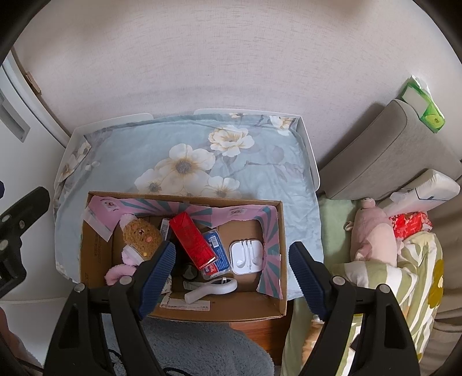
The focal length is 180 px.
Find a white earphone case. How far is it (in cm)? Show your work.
Position in the image: (247, 257)
Edges: (245, 239), (248, 274)
Size in the image = sqrt((248 - 245)^2 + (274 - 239)^2) = 35 px
Real size ≈ 6.2 cm
Depth = focal length * real size / size in the image = 180 * 6.2 / 35 = 31.9 cm
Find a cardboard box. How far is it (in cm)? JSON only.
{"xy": [95, 260], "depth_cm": 22.7}
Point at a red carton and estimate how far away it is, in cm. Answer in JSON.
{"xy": [191, 241], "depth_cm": 24.3}
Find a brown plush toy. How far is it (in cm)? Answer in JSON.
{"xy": [141, 234], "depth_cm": 22.5}
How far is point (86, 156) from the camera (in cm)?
35.2
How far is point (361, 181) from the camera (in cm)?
44.6
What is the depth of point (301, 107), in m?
0.37
